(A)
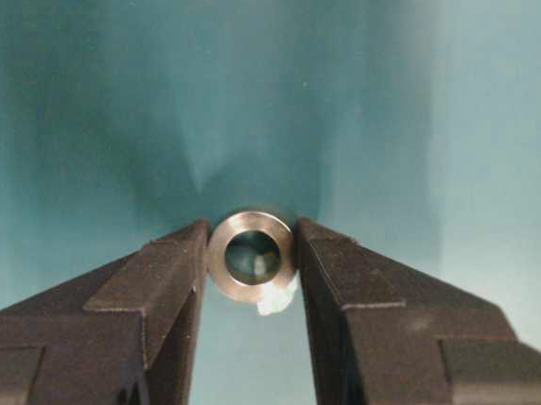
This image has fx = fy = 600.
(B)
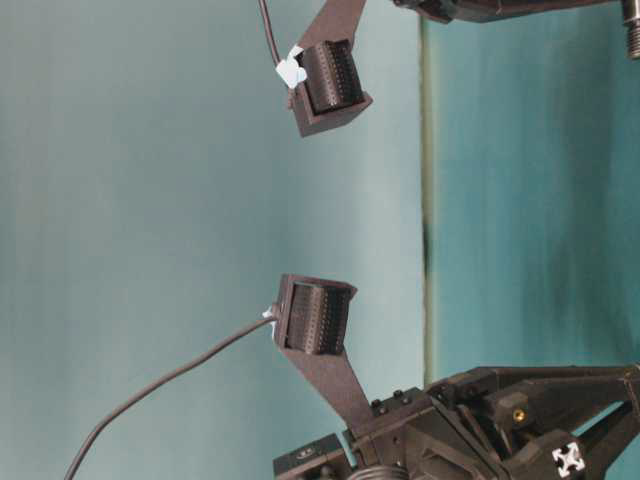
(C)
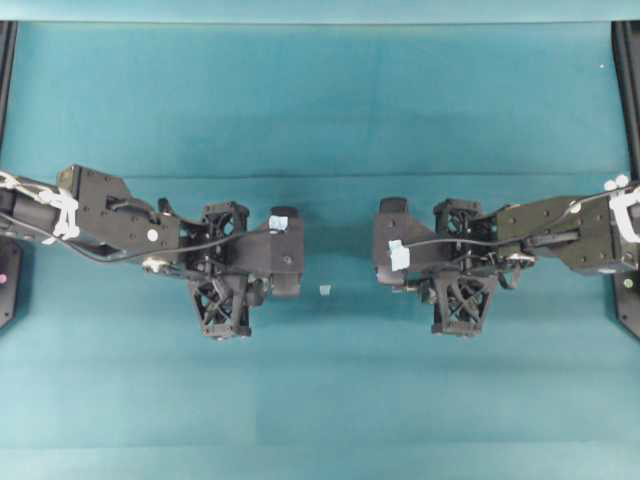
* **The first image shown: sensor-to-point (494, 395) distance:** 75 millimetres
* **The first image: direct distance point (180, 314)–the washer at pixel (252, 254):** 37 millimetres
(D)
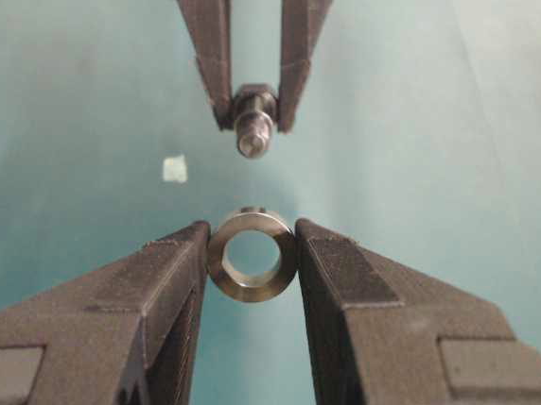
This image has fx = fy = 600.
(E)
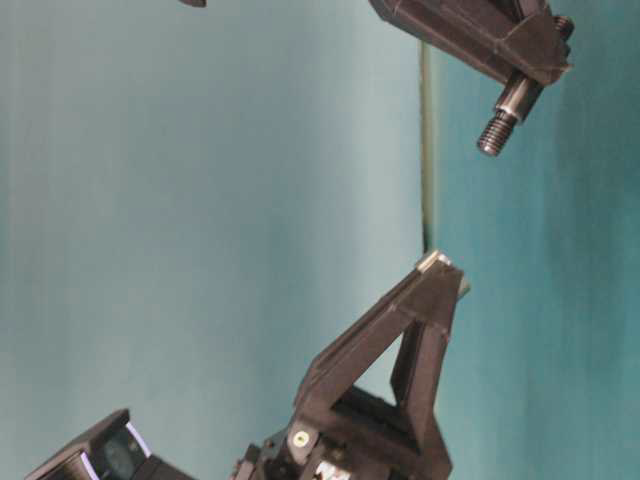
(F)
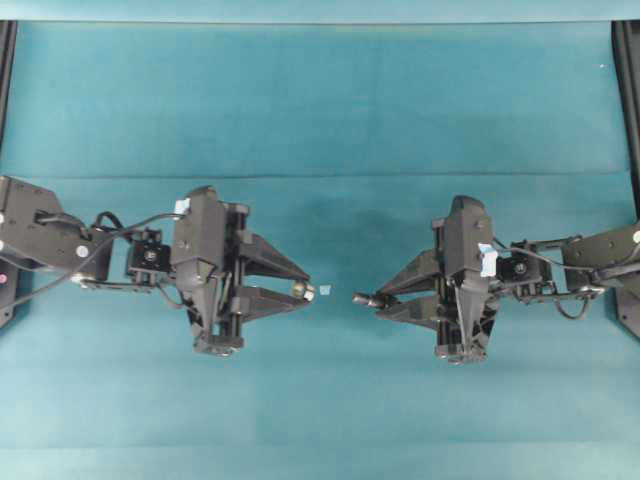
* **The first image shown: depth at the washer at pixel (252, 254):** 169 millimetres
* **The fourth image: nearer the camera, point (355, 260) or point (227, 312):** Point (355, 260)
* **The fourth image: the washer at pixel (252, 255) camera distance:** 288 millimetres
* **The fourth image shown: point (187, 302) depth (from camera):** 139 millimetres
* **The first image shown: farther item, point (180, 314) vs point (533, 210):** Point (533, 210)
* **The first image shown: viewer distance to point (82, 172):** 166 millimetres
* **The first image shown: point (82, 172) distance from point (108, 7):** 45 millimetres
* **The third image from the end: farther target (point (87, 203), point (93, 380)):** Point (87, 203)
